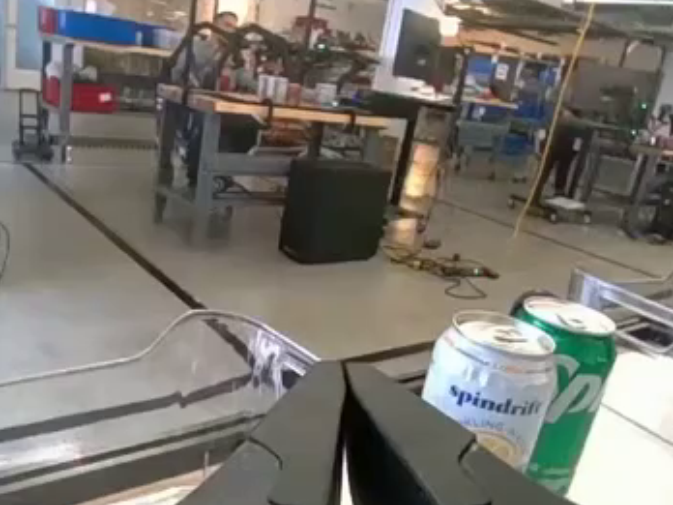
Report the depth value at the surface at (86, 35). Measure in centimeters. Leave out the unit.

404.1

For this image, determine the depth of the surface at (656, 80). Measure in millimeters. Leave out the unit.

4481

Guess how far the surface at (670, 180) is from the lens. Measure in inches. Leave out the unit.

175.5

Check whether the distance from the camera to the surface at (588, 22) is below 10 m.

Yes.

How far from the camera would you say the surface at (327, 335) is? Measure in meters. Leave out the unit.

2.837

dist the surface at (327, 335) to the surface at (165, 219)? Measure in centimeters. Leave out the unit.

180.5

